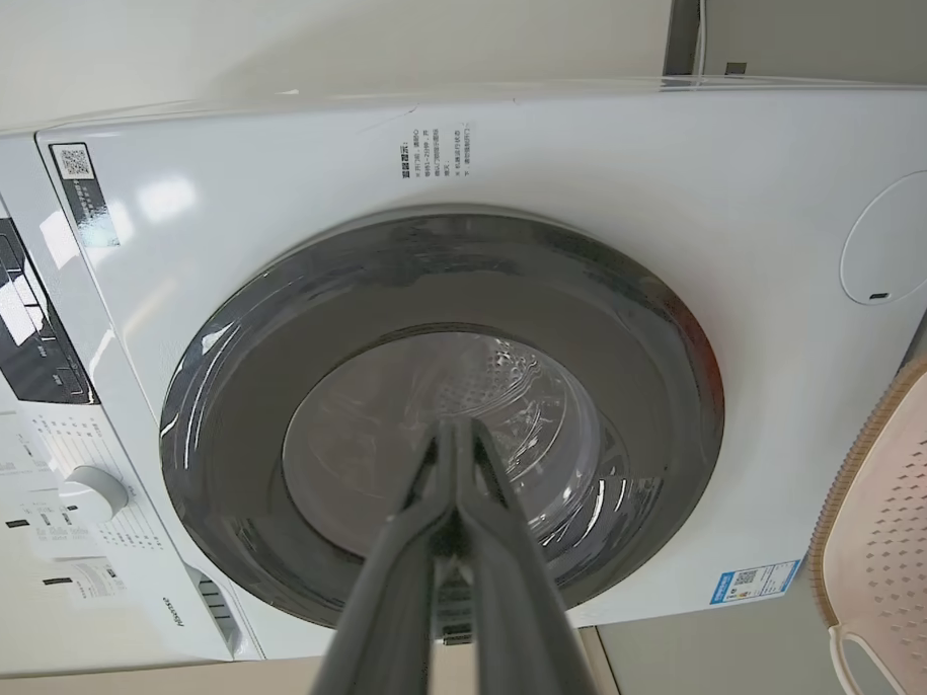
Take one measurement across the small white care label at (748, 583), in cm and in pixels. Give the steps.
Actual size ≈ 9.7 cm
Opposite edges: (714, 590), (794, 576)
Size in pixels = √((794 − 714)² + (590 − 576)²) = 81 px
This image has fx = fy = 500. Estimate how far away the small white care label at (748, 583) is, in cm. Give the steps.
Depth = focal length × actual size ÷ size in pixels = 500 × 9.7 ÷ 81 = 59.9 cm
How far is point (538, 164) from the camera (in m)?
0.326
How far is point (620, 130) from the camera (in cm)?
31.5
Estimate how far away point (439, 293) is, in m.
0.327
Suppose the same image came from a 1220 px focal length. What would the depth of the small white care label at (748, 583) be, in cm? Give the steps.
Depth = focal length × actual size ÷ size in pixels = 1220 × 9.7 ÷ 81 = 146.1 cm
